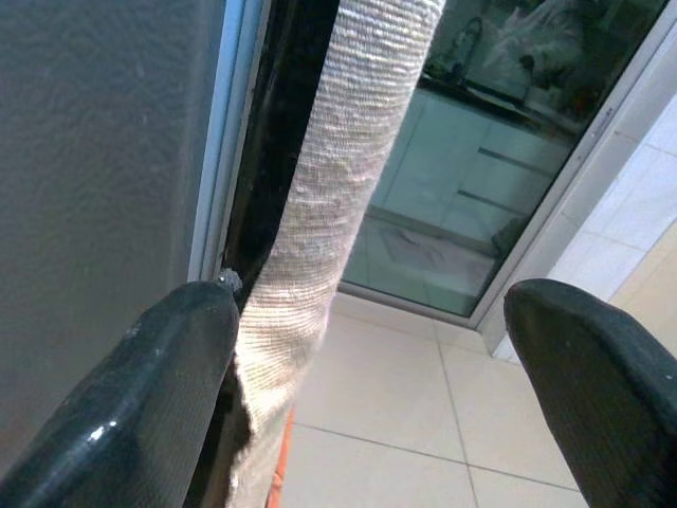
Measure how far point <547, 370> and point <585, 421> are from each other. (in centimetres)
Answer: I get 1.4 cm.
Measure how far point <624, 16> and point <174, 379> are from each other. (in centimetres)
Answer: I get 134.0 cm.
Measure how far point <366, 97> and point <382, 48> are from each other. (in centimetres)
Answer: I get 1.0 cm.
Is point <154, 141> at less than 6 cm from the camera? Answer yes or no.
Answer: no
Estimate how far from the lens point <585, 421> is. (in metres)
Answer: It's roughly 0.071 m from the lens.
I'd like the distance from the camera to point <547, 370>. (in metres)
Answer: 0.085 m.
